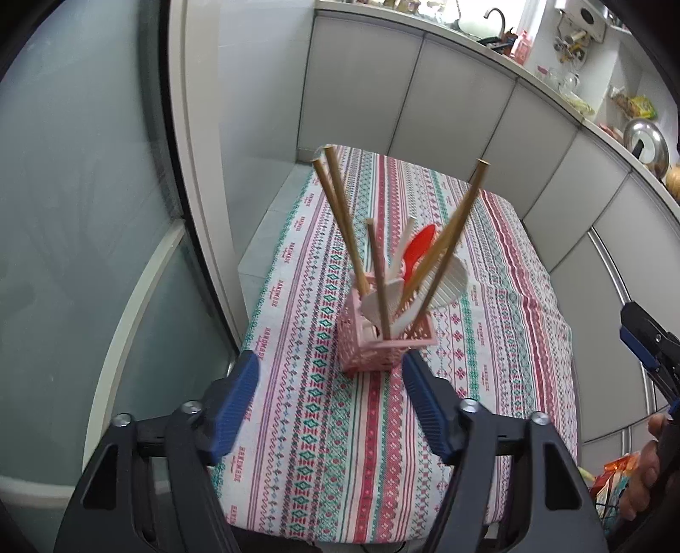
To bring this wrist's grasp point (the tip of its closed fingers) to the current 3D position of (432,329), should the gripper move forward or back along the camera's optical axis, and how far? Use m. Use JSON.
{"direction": "forward", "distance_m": 0.102}

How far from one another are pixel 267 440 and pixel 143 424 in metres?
0.210

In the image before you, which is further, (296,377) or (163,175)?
(296,377)

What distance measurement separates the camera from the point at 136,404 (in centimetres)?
18.1

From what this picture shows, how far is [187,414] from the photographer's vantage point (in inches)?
2.59

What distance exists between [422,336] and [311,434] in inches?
6.14

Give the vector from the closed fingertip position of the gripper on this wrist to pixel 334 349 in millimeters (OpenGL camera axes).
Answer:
(3, -41, -182)

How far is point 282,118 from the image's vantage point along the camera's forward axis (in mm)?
746

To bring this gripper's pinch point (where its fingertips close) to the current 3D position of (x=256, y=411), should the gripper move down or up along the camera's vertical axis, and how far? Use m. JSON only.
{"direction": "down", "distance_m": 0.098}

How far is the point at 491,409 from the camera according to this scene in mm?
292

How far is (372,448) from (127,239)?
0.312 metres

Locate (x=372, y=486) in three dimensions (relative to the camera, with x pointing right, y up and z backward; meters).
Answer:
(0.044, -0.217, -0.223)

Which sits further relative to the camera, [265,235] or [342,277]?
[265,235]

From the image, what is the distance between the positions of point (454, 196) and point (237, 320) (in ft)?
1.918

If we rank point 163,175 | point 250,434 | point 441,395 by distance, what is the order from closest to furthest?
1. point 441,395
2. point 163,175
3. point 250,434

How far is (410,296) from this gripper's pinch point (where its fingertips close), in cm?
14.3

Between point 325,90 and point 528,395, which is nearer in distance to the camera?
point 528,395

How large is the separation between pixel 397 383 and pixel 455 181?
60.7 centimetres

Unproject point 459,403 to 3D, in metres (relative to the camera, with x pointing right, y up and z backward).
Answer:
(0.041, -0.038, -0.072)

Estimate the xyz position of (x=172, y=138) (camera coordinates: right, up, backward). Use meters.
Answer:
(-0.127, 0.118, -0.155)

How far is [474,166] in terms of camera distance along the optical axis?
96.2 cm

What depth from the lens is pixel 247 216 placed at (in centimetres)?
73.3

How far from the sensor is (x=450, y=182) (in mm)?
632

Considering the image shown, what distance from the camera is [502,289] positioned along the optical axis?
1.368ft

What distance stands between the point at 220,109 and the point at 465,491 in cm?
57.4

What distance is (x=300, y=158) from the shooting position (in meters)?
1.109

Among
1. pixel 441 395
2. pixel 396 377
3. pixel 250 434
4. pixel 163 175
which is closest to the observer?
pixel 441 395
